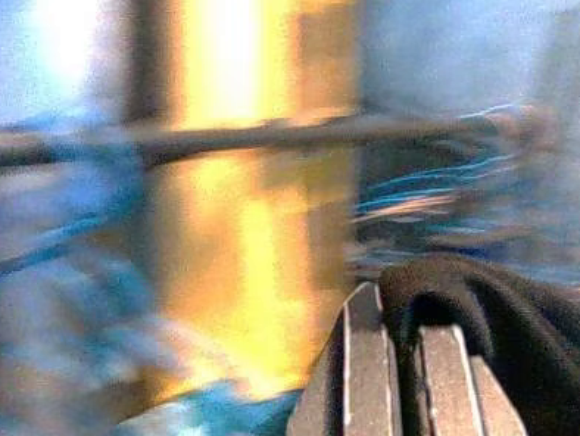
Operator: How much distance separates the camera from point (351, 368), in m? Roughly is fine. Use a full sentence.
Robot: The range from the camera to point (351, 368) is 0.08 m.
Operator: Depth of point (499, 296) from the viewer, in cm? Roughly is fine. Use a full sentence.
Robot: From the viewpoint of this photo, point (499, 296) is 9 cm away.
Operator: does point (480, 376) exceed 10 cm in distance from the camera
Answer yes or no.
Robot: No.
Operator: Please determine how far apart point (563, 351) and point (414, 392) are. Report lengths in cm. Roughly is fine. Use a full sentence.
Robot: distance from point (563, 351) to point (414, 392) is roughly 4 cm
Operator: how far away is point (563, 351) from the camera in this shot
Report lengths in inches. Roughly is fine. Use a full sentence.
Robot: The estimated depth of point (563, 351) from the camera is 4 in.
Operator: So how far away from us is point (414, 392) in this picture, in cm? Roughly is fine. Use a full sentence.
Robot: Along the camera's viewing axis, point (414, 392) is 7 cm out.
